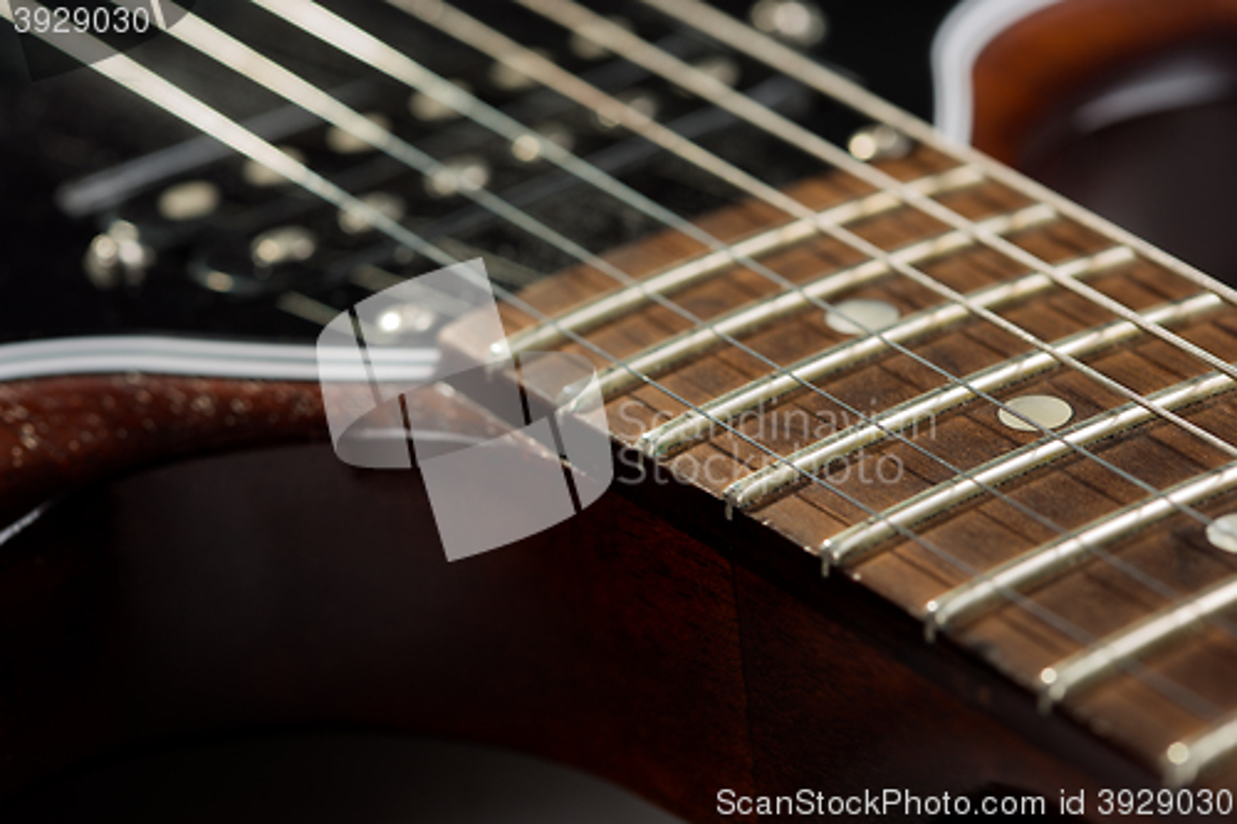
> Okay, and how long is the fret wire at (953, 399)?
Approx. 5.2 centimetres
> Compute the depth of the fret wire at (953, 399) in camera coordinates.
Approx. 20.4 centimetres
